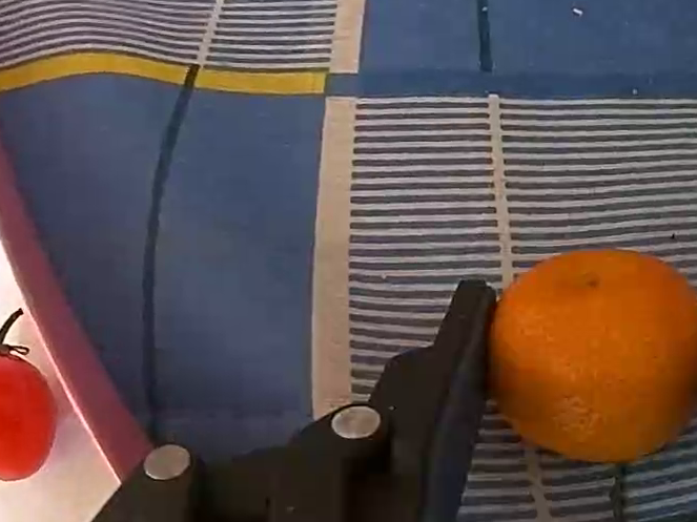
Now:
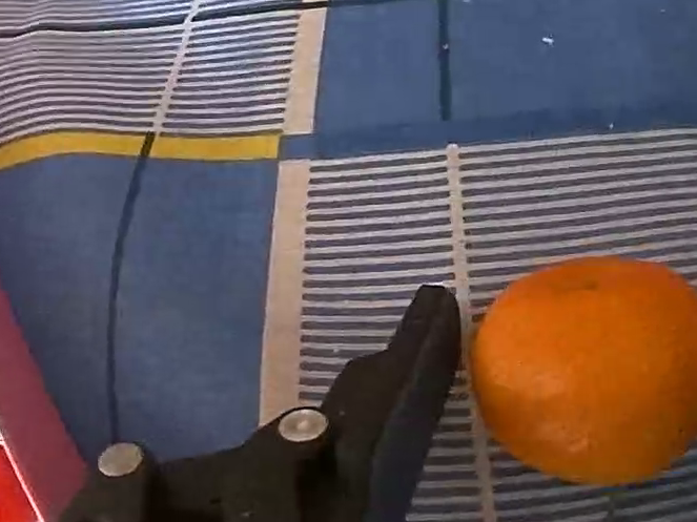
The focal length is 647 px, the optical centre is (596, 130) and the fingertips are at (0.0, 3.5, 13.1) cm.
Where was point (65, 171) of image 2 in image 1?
[103, 90]
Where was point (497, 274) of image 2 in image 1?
[534, 213]
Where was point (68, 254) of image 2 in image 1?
[106, 170]
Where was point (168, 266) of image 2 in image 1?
[212, 188]
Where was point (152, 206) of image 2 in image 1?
[196, 132]
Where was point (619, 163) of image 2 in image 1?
[641, 124]
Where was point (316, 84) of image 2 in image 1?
[361, 29]
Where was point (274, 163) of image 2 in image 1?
[321, 98]
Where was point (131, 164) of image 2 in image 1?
[174, 91]
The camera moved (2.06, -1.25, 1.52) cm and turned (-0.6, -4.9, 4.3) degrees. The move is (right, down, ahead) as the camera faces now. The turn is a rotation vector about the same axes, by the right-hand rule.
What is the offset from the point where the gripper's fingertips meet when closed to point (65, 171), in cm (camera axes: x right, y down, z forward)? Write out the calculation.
Match in image 1: (103, 90)
Lens distortion: too large to triangulate
Depth ~ 12.4 cm
Right of the camera ~ -13.6 cm
Down from the camera ~ 1.1 cm
From the fingertips = (right, down, depth) - fingertips = (-13.6, 1.1, 12.4) - (0.0, 3.5, 13.1) = (-13.6, -2.4, -0.7) cm
If I closed now, would that point be between the fingertips? no
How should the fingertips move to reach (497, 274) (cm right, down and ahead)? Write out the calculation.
Match in image 1: (534, 213)
Lens distortion: small
Corrected for the turn = (534, 213) rotated by (0.6, 4.9, -4.3) degrees = (596, 208)
Parallax in x = 596 - 497 = 99 px
Pixels from centre = 596 - 596 = 0 px
Depth = (focal length * move right - pixels from centre * move ahead) / parallax = (647 * 2.06 - 0 * 1.52) / 99 = (1332.82 - 0) / 99 = 1332.82 / 99 = 13.5 cm
Right of the camera = (x - centre x) * depth / focal length = (497 - 596) * 13.5 / 647 = -2.1 cm
Down from the camera = (y - centre y) * depth / focal length = (274 - 130) * 13.5 / 647 = 3.0 cm
From the fingertips = (right, down, depth) - fingertips = (-2.1, 3.0, 13.5) - (0.0, 3.5, 13.1) = (-2.1, -0.5, 0.4) cm
If I closed now, would that point be between the fingertips? maybe
